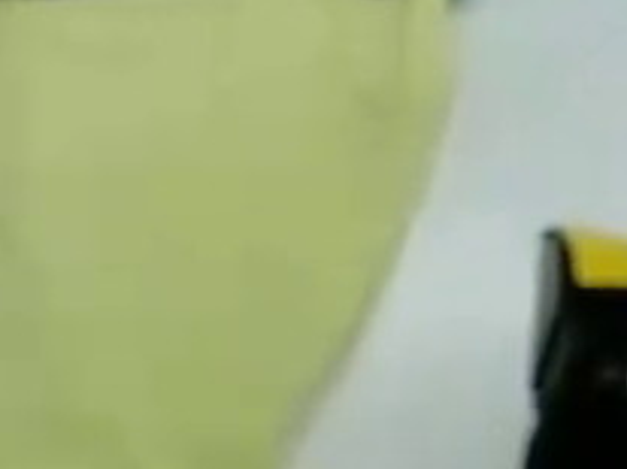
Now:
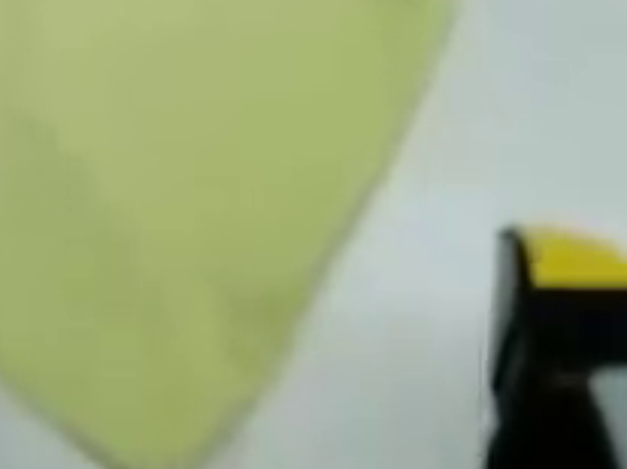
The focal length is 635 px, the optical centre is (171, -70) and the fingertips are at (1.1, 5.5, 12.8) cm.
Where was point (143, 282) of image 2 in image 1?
[116, 431]
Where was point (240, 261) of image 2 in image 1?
[220, 407]
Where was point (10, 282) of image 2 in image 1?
out of view
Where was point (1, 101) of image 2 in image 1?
out of view
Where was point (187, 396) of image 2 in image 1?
out of view
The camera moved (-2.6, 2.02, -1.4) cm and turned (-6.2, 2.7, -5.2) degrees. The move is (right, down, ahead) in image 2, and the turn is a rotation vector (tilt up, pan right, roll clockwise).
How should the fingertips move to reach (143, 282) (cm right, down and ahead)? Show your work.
In image 1: (116, 431)
Lens distortion: too large to triangulate
Depth by eye ≈ 16.3 cm
Right of the camera ≈ -0.8 cm
Down from the camera ≈ 10.2 cm
Offset = (right, down, depth) - fingertips = (-0.8, 10.2, 16.3) - (1.1, 5.5, 12.8) = (-1.9, 4.7, 3.5) cm
Would closing now pinch that exact spot? no
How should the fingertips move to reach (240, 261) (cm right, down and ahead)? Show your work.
In image 1: (220, 407)
Lens distortion: too large to triangulate
Depth by eye ≈ 15.9 cm
Right of the camera ≈ 1.9 cm
Down from the camera ≈ 9.2 cm
Offset = (right, down, depth) - fingertips = (1.9, 9.2, 15.9) - (1.1, 5.5, 12.8) = (0.8, 3.7, 3.1) cm
Would closing now pinch that exact spot? no
